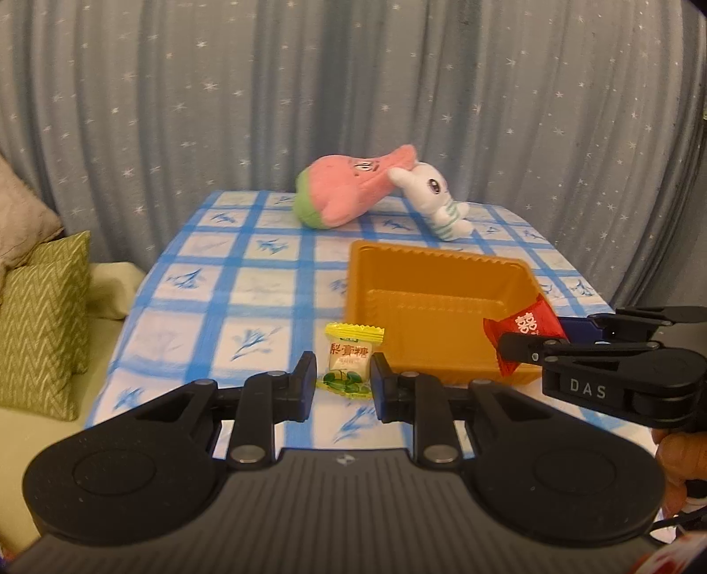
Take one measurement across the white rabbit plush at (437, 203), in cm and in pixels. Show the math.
Real size ≈ 16.1 cm
Edge pixels: (410, 170), (466, 237)
Size in the image = sqrt((466 - 410)^2 + (237 - 170)^2) = 87 px
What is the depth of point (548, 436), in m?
0.058
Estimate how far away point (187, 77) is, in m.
0.612
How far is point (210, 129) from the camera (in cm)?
70.1
